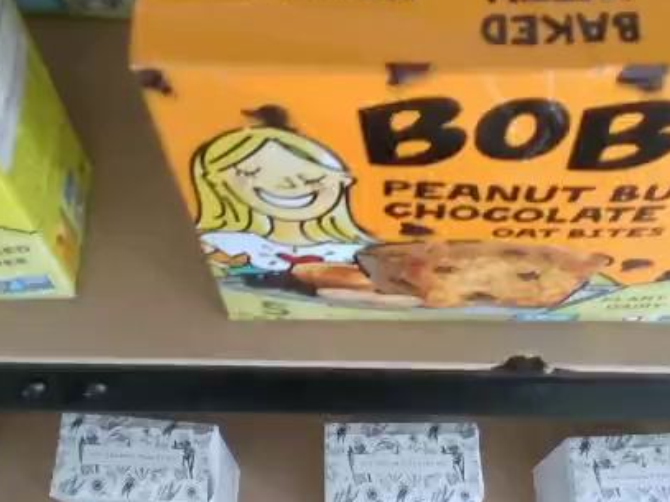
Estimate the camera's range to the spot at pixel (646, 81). 18.1 cm.
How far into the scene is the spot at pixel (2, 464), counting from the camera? 93.8 cm.
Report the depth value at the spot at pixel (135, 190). 33.5 cm.
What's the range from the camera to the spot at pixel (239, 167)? 21.5 cm.
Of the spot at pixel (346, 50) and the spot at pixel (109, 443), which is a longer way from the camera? The spot at pixel (109, 443).
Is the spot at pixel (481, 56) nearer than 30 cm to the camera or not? Yep.
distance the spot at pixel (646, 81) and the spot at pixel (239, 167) 8.5 cm.
